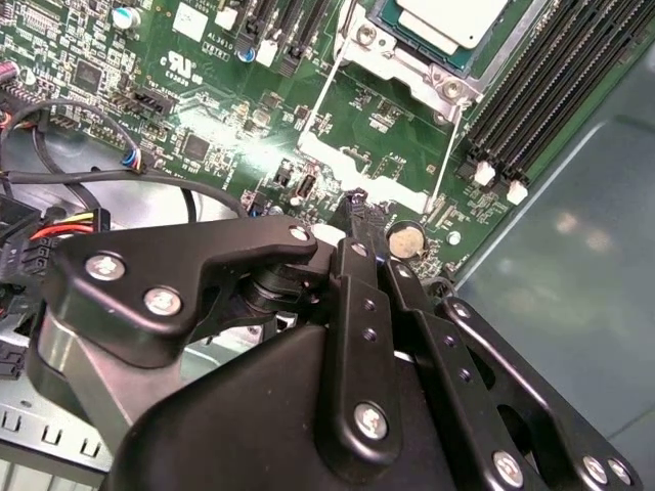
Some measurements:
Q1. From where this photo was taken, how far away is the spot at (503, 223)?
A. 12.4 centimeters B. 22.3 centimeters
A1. B. 22.3 centimeters

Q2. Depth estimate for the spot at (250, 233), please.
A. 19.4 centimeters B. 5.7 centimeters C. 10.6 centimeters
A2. C. 10.6 centimeters

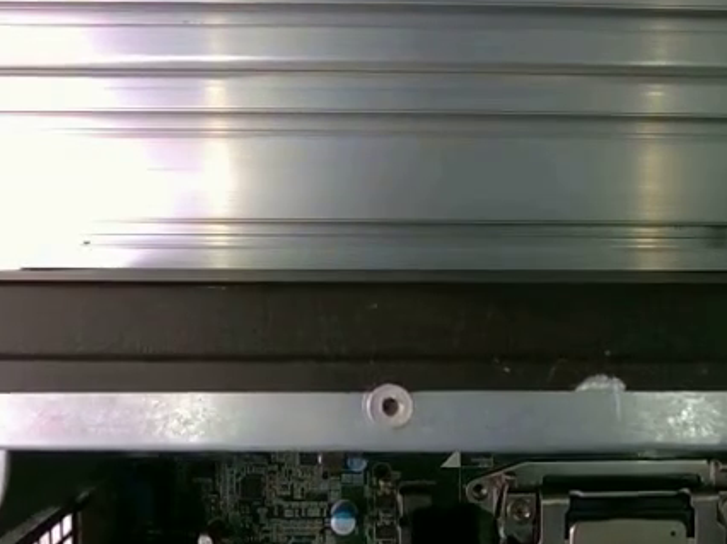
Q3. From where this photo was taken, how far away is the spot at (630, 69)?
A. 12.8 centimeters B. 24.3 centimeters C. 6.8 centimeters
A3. B. 24.3 centimeters

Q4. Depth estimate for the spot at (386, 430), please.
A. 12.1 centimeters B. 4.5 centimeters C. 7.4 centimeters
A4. C. 7.4 centimeters

